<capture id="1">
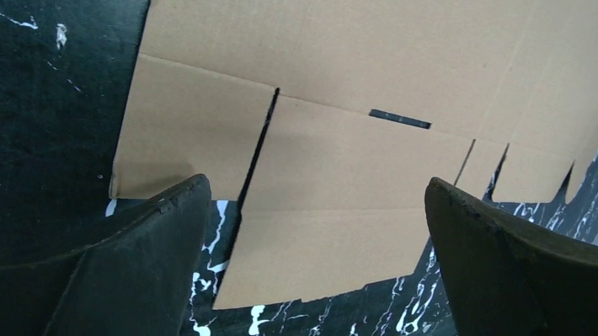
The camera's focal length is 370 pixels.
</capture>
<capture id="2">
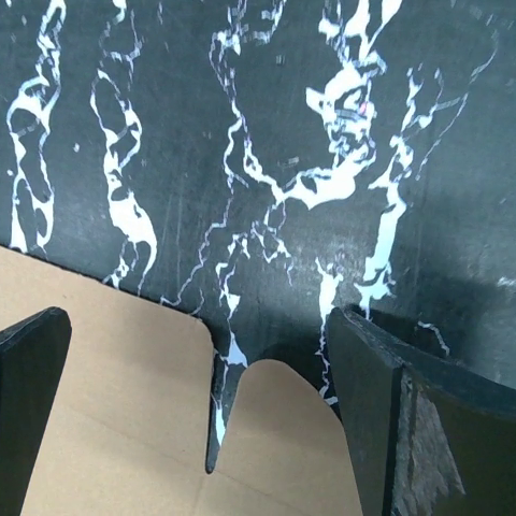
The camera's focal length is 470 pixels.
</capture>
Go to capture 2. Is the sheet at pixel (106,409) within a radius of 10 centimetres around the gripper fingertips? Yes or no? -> Yes.
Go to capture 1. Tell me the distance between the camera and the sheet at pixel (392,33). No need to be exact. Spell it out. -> Nineteen centimetres.
